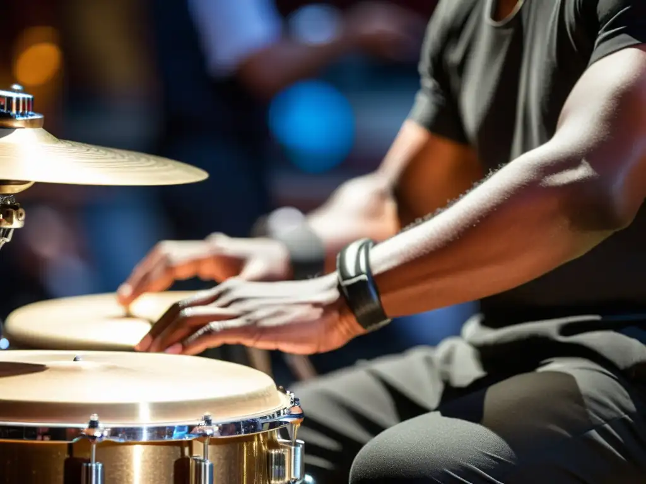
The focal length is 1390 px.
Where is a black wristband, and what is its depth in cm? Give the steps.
Position in the image: (360, 285)
Opposite edges: (349, 244), (372, 330)
Size in pixels = √((372 − 349)² + (330 − 244)²) = 89 px
Actual size ≈ 7.5 cm
Depth = focal length × actual size / size in pixels = 1390 × 7.5 / 89 = 117.1 cm
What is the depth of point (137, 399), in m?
0.99
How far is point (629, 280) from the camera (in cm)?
124.7
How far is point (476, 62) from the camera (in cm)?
137.7
